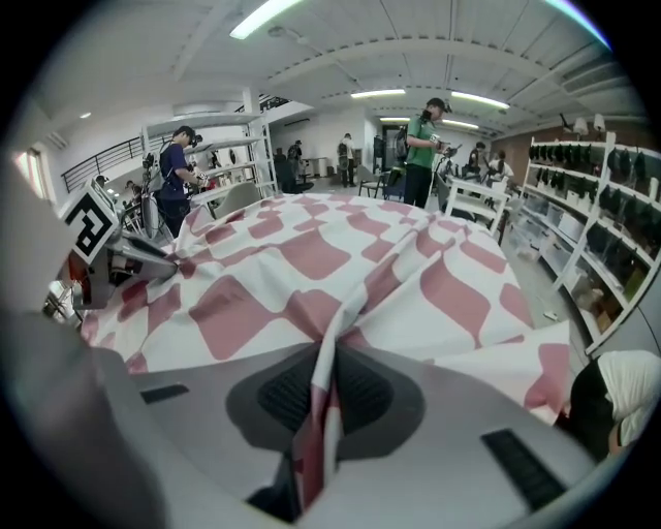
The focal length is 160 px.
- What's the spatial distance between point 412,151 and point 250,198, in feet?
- 6.0 feet.
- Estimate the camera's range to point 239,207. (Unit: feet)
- 4.0 feet.
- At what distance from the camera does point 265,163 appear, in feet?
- 9.0 feet.
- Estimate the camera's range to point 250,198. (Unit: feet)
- 4.2 feet.
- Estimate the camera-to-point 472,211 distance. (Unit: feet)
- 4.0 feet.
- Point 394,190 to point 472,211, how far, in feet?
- 5.5 feet.
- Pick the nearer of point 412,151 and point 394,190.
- Point 412,151.
